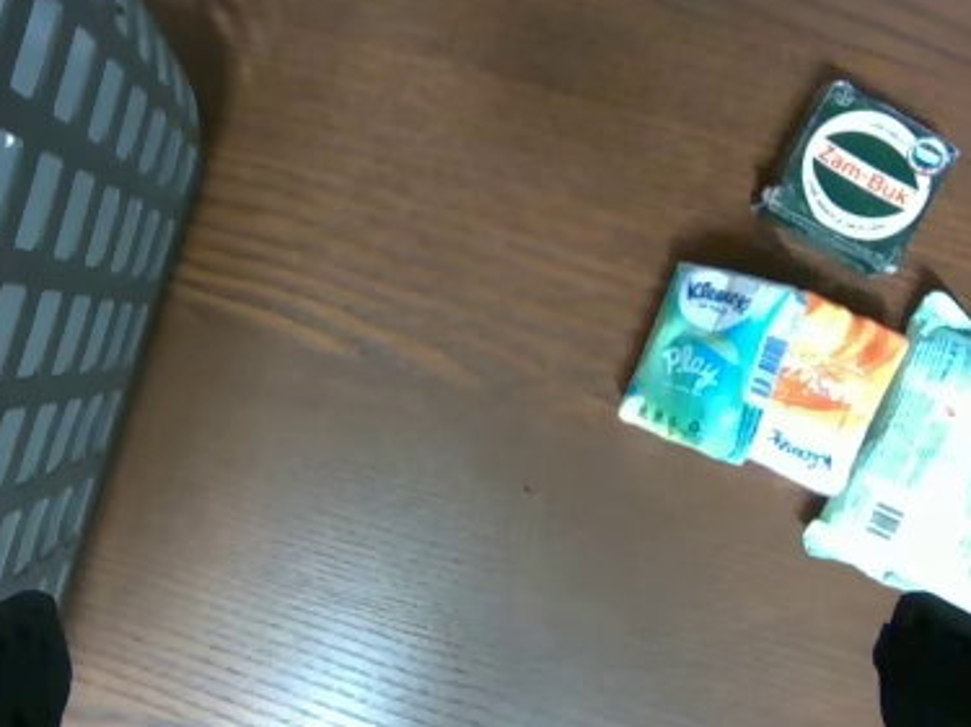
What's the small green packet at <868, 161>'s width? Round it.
6 cm

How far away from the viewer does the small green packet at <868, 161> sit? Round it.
36 cm

